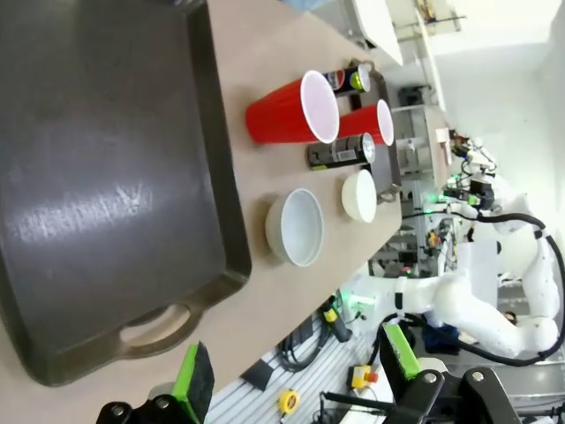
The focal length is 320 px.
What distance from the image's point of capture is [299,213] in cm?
49.6

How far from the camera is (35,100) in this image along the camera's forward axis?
0.210m

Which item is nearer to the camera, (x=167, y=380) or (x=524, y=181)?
(x=167, y=380)

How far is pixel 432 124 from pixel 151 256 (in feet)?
7.438

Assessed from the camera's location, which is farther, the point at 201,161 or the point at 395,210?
the point at 395,210

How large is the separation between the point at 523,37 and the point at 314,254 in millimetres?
3830

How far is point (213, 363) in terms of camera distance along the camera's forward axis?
14.86 inches

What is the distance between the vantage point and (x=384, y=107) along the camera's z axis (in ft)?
1.976

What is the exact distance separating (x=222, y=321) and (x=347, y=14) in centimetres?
107.1

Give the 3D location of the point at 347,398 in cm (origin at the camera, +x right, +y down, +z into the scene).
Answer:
(18.3, 46.0, 71.7)

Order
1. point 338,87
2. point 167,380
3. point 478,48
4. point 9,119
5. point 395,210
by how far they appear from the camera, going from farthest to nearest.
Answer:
1. point 478,48
2. point 395,210
3. point 338,87
4. point 167,380
5. point 9,119

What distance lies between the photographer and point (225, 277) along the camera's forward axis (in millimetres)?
394

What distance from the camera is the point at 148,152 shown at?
31.5cm

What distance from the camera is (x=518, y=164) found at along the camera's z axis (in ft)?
10.622

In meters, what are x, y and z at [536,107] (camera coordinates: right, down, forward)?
(3.306, -1.415, 2.913)

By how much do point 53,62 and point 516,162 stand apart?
4522 millimetres

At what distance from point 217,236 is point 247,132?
153 mm

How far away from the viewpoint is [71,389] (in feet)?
0.741

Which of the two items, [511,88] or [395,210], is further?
[511,88]

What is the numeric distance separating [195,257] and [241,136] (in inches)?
6.99

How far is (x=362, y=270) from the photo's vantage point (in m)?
1.111

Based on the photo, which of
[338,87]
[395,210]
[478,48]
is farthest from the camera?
[478,48]

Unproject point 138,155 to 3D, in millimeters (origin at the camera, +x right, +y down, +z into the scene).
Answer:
(-141, -64, 303)
